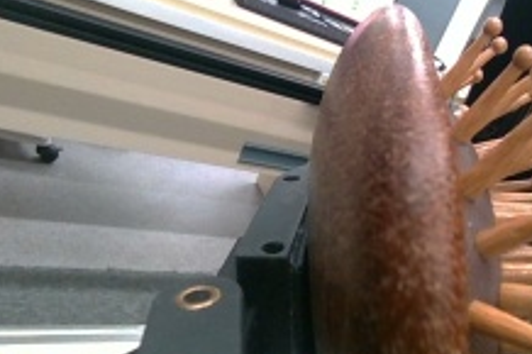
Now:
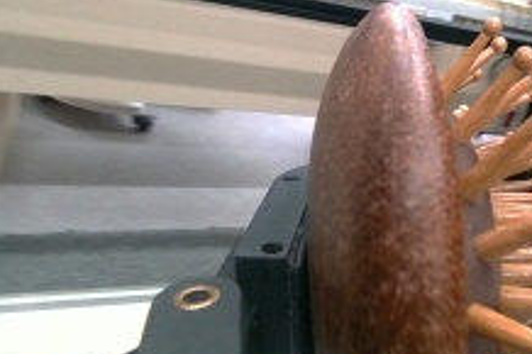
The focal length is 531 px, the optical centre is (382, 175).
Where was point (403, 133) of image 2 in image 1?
moved
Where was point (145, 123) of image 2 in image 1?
[49, 154]
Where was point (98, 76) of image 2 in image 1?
[9, 107]
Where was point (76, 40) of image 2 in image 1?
out of view
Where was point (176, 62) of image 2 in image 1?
[95, 101]
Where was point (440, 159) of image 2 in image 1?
moved
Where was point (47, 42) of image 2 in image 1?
out of view
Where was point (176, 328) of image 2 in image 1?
on the gripper
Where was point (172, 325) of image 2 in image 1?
on the gripper
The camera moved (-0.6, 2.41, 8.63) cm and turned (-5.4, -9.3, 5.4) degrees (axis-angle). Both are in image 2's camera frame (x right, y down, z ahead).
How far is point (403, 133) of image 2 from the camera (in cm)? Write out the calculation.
In image 1: it moved, so can't triangulate
Estimated depth ≈ 6.9 cm
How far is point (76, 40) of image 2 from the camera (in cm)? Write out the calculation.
In image 1: out of view, so can't triangulate
Estimated depth ≈ 115.1 cm
